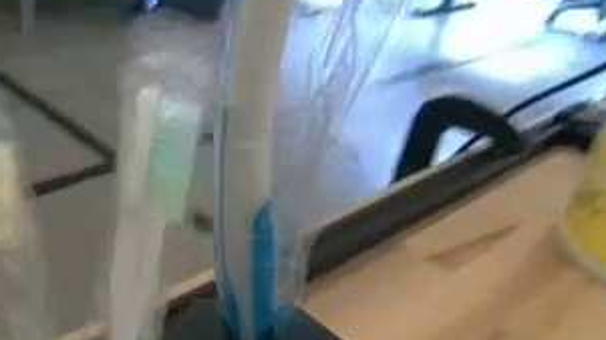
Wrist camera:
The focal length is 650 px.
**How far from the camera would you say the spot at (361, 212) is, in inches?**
18.8

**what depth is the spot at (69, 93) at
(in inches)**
109.0

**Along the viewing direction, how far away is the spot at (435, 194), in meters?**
0.533

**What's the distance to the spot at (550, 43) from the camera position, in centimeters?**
440.2

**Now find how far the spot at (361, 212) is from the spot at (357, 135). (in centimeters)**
240.2

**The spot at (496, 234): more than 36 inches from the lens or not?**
No

